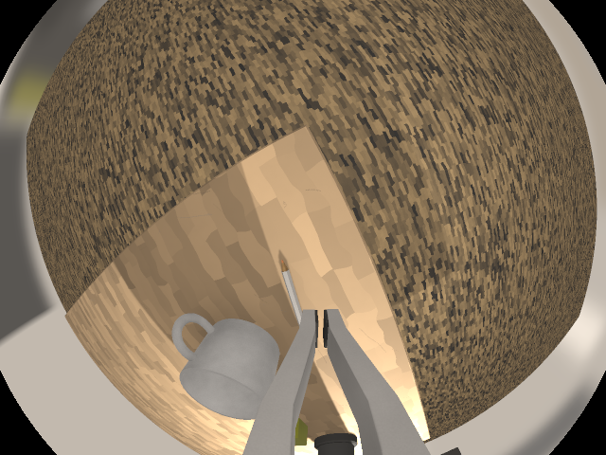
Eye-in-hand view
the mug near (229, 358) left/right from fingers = 8 cm to the left
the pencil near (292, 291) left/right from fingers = 2 cm to the left
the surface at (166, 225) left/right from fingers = 16 cm to the left
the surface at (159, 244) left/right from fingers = 18 cm to the left
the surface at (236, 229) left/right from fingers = 8 cm to the left
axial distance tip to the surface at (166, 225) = 7 cm
